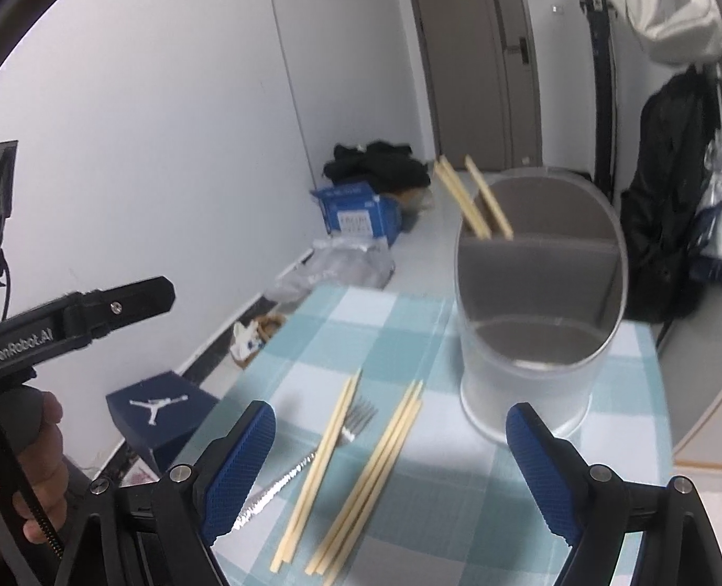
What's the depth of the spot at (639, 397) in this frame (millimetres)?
199 millimetres.
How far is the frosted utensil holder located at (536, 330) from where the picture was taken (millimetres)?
172 millimetres.
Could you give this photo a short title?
Sorting utensils with a gripper
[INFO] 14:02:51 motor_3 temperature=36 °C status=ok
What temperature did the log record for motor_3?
36 °C
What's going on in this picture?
A gripper reaches over a checked tablecloth where chopsticks and a fork lie beside a divided holder, with a door and some belongings in the background.
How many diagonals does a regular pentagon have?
A regular pentagon has five diagonals.
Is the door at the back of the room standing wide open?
No, the door is shut.
